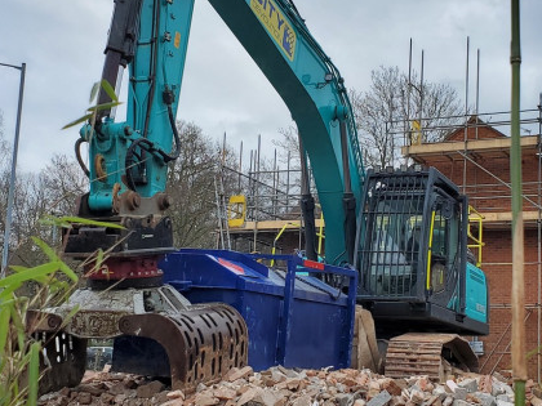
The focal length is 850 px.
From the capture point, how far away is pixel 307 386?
6213 mm

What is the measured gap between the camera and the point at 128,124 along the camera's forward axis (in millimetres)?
6756

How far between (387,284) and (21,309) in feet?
29.1

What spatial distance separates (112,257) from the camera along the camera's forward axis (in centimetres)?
655

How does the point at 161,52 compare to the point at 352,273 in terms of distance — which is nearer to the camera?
the point at 161,52

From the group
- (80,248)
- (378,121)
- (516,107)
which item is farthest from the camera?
(378,121)

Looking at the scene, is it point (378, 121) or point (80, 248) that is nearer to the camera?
point (80, 248)

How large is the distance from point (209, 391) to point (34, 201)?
73.9 ft

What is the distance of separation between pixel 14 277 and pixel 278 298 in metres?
6.40

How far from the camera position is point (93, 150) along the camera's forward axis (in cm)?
655

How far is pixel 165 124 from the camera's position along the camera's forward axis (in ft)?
23.4

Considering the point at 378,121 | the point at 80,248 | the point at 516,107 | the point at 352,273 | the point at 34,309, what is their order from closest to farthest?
the point at 516,107
the point at 34,309
the point at 80,248
the point at 352,273
the point at 378,121

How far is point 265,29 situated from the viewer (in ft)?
30.6

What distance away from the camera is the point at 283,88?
10.1 metres

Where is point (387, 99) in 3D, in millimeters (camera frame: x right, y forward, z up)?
(3916, 28096, 3455)

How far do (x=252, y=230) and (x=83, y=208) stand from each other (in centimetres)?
1839

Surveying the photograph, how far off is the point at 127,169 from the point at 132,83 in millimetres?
1080

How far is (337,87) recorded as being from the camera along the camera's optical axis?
10817 mm

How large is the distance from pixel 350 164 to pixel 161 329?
5.21 m

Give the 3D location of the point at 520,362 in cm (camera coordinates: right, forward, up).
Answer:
(28, 93, -18)

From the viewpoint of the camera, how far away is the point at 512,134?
1.00 meters

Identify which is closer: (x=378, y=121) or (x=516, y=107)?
(x=516, y=107)

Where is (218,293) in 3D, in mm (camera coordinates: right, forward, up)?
(-425, 7197, -758)
